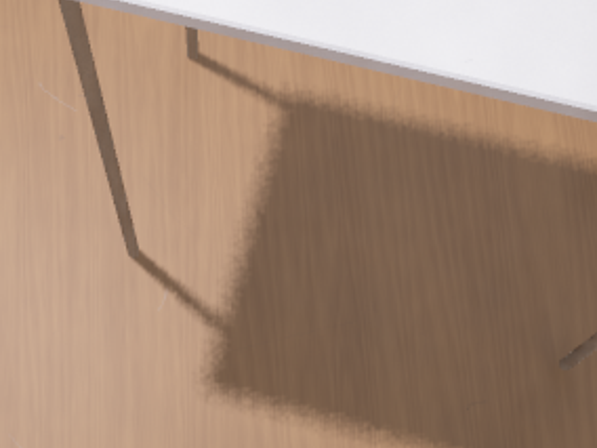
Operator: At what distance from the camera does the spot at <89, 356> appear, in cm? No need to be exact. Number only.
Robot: 59
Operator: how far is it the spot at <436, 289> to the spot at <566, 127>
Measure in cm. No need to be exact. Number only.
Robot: 11
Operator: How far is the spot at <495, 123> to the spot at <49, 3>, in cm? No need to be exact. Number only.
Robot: 24
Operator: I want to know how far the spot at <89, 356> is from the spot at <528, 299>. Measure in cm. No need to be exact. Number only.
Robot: 22
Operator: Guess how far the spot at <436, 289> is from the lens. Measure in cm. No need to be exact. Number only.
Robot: 61
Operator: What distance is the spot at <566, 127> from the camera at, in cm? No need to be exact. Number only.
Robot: 64
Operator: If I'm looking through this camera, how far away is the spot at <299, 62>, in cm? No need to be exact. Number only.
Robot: 64
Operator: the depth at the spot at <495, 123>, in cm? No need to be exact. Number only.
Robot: 64
